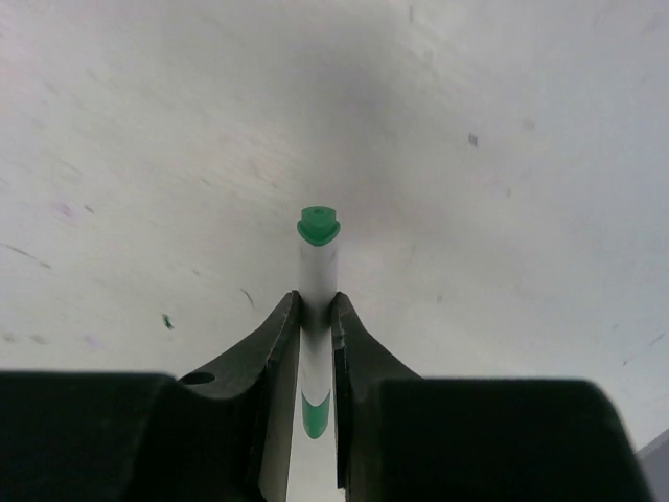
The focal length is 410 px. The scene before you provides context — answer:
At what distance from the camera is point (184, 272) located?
193mm

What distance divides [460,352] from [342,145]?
0.395 ft

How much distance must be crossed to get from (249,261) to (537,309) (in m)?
0.139

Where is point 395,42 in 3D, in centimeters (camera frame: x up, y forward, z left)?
(7.7, 14.6, -2.2)

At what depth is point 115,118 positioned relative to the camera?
0.529ft

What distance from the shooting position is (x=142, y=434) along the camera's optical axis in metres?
0.034

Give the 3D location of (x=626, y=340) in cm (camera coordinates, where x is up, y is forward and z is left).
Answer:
(-4.1, 20.2, -14.5)

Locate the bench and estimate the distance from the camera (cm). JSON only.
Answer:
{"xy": [502, 157], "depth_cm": 16.3}

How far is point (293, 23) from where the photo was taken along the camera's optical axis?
14.4 cm

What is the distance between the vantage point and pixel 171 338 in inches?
8.31

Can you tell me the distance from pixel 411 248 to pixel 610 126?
0.296 feet

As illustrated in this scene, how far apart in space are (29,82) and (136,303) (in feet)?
0.339

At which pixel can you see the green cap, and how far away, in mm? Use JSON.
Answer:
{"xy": [319, 224], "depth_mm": 122}

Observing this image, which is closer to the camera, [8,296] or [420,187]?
[420,187]

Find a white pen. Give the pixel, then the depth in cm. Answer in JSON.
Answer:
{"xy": [316, 280], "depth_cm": 13.4}

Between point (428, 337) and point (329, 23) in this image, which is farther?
point (428, 337)

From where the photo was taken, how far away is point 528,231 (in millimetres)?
177

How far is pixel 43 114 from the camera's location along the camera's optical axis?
0.529 feet

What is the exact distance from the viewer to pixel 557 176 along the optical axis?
16.6cm
